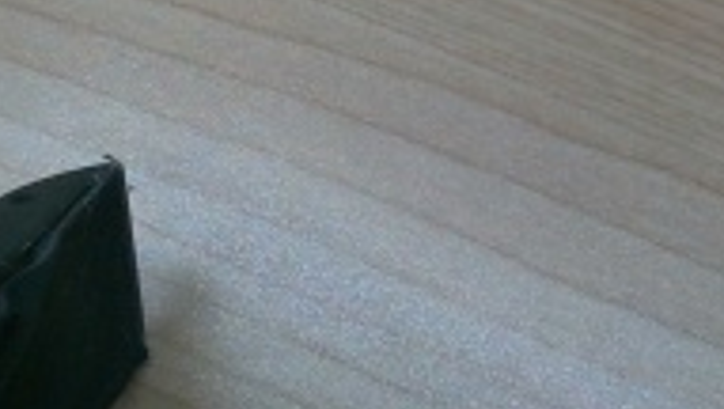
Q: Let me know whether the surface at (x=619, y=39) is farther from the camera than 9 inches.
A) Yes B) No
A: B)
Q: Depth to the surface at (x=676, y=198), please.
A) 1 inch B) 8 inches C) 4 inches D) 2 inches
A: C)
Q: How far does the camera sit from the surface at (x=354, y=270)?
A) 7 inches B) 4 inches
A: B)
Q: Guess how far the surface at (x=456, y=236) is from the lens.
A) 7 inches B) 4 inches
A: B)
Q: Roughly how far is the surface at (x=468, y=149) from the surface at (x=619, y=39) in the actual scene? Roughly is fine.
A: 1 inch
